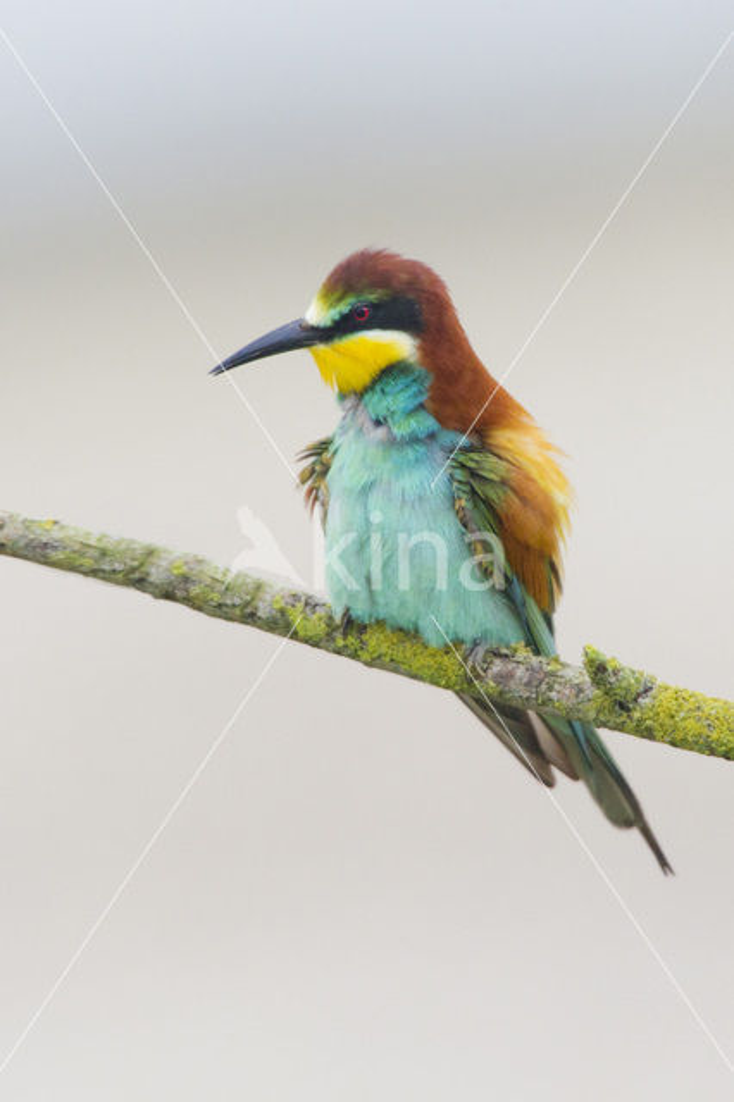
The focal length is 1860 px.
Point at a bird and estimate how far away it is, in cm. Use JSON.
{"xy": [440, 496], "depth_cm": 55.4}
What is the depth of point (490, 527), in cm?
55.6
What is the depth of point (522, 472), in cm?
55.5
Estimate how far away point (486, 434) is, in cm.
55.6
